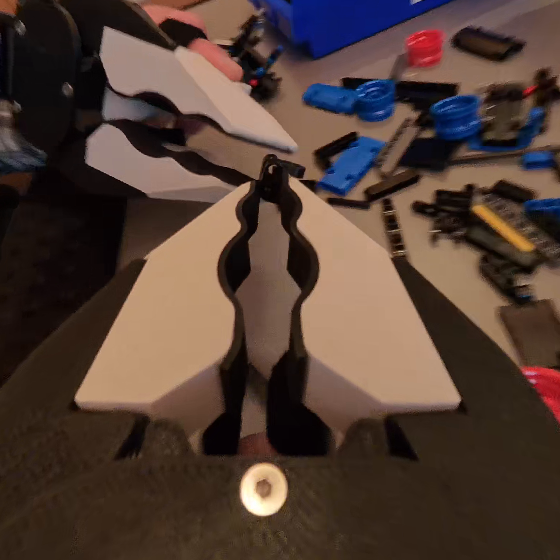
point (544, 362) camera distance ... 18.3 centimetres
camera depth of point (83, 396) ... 6.7 centimetres
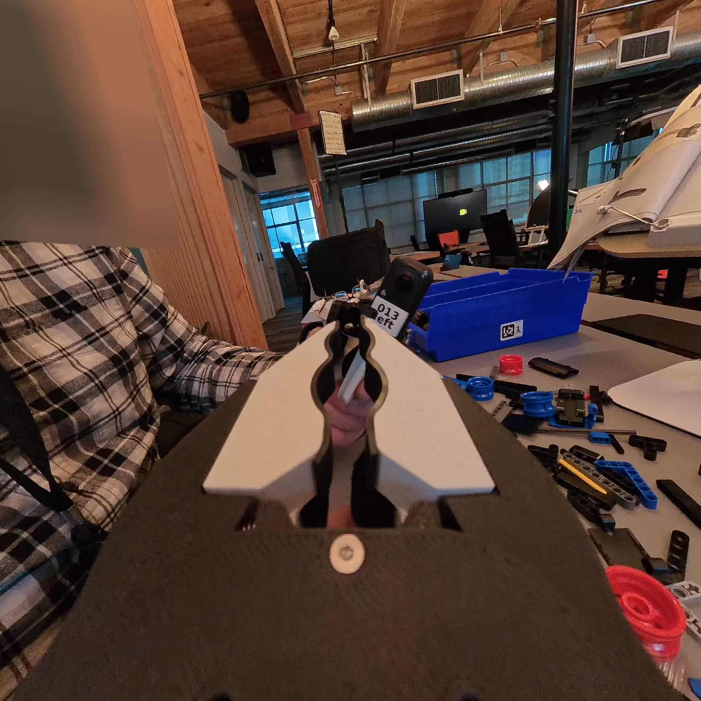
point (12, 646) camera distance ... 18.7 centimetres
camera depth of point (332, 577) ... 4.7 centimetres
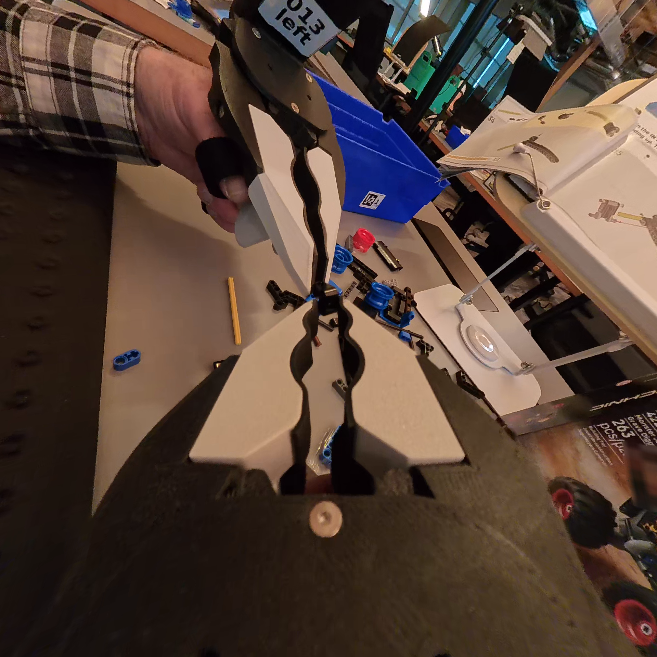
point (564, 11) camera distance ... 494.7 centimetres
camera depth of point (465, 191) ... 196.7 centimetres
